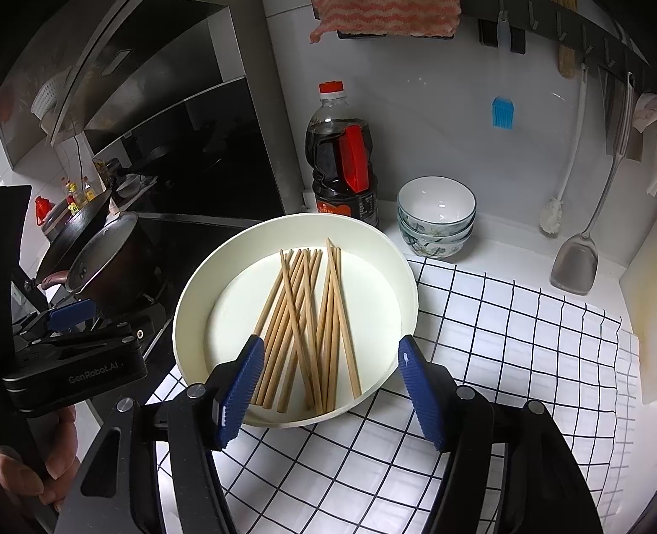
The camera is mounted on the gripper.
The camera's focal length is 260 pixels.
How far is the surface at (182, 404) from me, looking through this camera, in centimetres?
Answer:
6.6 cm
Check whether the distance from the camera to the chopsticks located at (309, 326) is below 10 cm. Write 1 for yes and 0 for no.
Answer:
0
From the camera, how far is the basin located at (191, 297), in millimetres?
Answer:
312 mm
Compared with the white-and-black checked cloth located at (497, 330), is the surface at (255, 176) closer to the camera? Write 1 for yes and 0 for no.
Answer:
0
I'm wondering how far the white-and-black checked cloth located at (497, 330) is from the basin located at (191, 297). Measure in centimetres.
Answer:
41.3 cm
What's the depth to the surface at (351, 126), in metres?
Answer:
0.294 m
